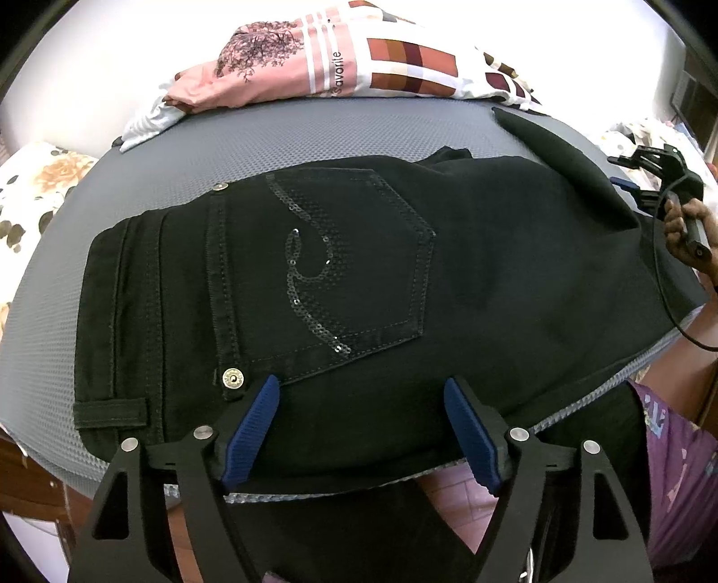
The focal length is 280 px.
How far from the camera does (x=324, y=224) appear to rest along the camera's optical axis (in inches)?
5.60

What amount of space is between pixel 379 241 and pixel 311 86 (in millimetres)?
375

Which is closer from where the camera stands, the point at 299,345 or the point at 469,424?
the point at 469,424

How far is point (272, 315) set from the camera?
121mm

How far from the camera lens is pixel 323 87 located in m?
0.34

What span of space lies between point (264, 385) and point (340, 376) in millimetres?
33

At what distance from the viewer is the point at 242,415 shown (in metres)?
0.08

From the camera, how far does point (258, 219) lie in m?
0.14

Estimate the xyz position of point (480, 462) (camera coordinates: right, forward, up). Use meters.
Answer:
(0.037, 0.069, -0.049)

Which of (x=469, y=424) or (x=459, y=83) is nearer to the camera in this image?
(x=469, y=424)

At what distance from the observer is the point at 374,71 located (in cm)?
31.9

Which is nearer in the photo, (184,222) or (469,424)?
(469,424)

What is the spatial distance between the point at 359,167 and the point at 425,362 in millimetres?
125

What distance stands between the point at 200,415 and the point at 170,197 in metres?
0.24

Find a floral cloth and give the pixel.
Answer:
(32, 189)

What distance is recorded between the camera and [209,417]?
0.10m

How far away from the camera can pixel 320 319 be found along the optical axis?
123mm

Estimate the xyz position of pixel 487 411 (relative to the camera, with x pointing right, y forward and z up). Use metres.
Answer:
(0.044, 0.084, -0.038)
